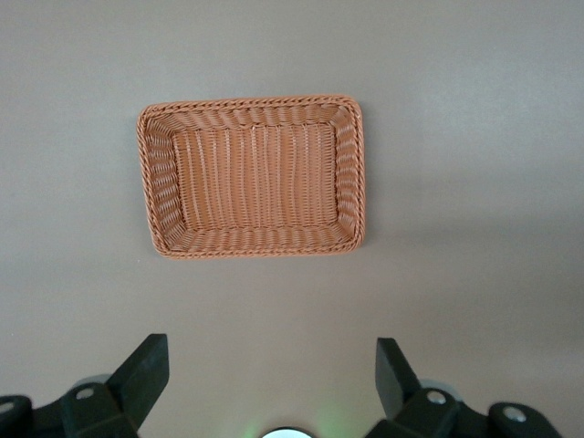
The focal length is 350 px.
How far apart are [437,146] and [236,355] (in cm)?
53.0

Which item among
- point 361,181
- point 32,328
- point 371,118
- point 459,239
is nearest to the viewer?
point 361,181

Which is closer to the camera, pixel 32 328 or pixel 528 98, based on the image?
pixel 528 98

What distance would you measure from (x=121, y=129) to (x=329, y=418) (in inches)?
26.39

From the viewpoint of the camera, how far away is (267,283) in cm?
65.1

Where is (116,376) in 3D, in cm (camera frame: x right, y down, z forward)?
(-6.0, 5.2, 11.8)

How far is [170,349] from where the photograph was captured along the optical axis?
2.232 feet

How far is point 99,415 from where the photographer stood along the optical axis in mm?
97

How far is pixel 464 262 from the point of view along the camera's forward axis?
0.637m

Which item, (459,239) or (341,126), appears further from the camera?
(459,239)

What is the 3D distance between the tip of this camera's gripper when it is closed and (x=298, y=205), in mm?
461

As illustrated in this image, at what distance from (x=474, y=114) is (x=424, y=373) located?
48.6 cm

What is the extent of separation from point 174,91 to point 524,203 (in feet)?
2.068

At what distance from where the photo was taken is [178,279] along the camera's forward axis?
652 mm

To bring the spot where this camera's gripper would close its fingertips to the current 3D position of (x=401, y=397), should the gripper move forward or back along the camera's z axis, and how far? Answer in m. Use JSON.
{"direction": "back", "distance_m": 0.049}

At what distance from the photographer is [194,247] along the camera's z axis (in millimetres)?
590

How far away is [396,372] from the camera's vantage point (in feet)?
0.397

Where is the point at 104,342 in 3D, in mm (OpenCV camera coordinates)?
(-369, 232, 680)

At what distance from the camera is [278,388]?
0.694 metres

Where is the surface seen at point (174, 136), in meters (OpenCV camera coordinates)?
(-0.203, -0.146, 0.595)

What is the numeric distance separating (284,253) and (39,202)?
45.1cm

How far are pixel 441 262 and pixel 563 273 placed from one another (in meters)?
0.225

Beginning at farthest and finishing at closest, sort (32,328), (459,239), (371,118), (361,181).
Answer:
(32,328) > (459,239) > (371,118) > (361,181)

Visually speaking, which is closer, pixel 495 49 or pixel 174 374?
pixel 495 49

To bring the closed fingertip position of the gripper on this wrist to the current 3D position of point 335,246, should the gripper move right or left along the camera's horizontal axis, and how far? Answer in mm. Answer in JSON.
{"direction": "right", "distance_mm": 75}

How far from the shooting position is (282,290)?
0.653 m

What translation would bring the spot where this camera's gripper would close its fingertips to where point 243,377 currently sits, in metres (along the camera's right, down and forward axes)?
(-0.091, 0.240, 0.526)
